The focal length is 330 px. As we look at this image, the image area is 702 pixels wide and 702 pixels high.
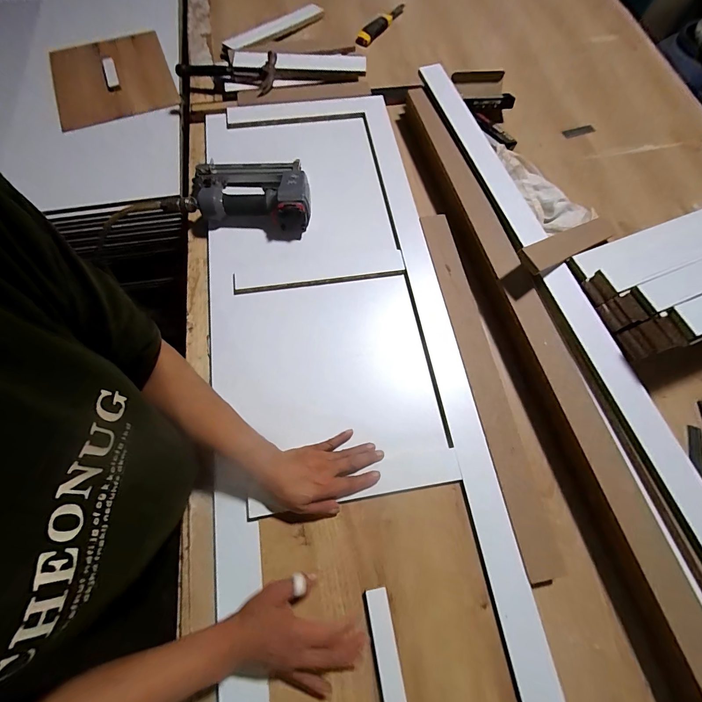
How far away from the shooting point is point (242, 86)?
0.755 m

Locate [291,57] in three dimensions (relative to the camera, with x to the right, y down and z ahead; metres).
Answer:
(-0.134, -0.660, 0.742)

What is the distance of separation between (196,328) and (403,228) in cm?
43.0

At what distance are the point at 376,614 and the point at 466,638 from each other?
0.381 feet

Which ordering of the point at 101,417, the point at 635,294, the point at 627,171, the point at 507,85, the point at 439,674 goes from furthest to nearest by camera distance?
the point at 507,85 > the point at 627,171 > the point at 635,294 > the point at 439,674 > the point at 101,417

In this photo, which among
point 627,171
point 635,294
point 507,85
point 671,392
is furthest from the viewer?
point 507,85

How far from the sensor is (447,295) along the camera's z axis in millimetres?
576

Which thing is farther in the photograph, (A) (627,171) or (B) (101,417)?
(A) (627,171)

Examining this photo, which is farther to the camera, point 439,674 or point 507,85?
point 507,85

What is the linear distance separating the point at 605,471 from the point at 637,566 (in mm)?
112

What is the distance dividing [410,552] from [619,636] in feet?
0.923

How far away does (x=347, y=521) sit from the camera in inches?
17.95

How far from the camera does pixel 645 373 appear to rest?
558mm

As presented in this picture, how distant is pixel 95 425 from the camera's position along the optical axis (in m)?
0.236

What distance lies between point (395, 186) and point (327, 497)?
0.611 m

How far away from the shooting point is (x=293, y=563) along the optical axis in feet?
1.420

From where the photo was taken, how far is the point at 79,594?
0.739 ft

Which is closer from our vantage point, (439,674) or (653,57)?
(439,674)

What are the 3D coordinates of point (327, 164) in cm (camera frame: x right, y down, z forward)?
(-5.4, -42.1, 74.5)

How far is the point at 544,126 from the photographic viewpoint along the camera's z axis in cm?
78.3

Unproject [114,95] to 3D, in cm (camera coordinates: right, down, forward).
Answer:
(-59.5, -64.3, 83.1)

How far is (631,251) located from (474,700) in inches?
27.30

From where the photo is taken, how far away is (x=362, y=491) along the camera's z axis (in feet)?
1.490
